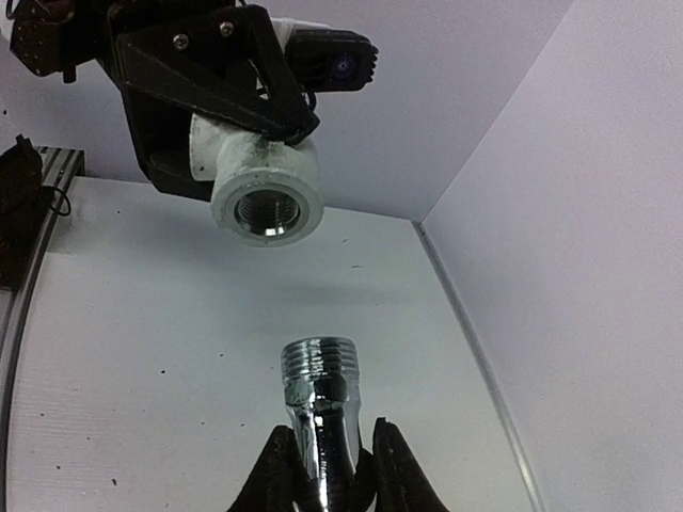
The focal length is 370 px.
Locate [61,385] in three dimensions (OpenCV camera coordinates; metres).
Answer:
(-0.312, 0.148, 0.324)

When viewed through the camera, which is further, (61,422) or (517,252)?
(517,252)

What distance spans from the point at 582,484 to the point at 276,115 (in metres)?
0.650

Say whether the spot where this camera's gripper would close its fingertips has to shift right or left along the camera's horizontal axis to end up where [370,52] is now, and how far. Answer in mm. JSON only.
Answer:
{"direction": "right", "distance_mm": 20}

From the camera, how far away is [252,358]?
456 mm

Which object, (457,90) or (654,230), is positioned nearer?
(654,230)

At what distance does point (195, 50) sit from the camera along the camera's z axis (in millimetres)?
127

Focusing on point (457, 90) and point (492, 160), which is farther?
point (492, 160)

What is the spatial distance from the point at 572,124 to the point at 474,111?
20.4 centimetres

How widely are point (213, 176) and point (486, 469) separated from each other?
0.558 metres

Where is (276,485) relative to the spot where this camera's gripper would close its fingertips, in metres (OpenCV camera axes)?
(-0.014, -0.005, -0.030)

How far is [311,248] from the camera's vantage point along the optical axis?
639mm

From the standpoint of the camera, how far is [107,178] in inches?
22.98

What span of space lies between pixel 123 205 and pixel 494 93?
0.711 meters

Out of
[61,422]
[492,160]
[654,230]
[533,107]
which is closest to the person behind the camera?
[61,422]

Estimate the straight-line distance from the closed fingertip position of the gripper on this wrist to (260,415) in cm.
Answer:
35.7

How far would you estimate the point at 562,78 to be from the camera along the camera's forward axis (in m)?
0.524

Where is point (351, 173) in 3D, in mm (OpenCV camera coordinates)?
(35, -164, 710)

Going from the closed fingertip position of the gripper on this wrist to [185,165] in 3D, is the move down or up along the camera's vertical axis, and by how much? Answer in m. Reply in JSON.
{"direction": "up", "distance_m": 0.094}

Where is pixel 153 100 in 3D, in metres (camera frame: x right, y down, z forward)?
(-0.081, -0.070, 0.142)

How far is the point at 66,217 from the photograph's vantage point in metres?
0.469

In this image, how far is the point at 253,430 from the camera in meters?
0.392

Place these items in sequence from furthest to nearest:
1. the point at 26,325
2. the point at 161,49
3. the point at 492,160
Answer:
the point at 492,160
the point at 26,325
the point at 161,49

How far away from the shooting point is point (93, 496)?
10.44 inches

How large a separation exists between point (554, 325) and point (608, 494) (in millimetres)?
298

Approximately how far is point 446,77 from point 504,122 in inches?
6.53

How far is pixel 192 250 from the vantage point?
53.4 centimetres
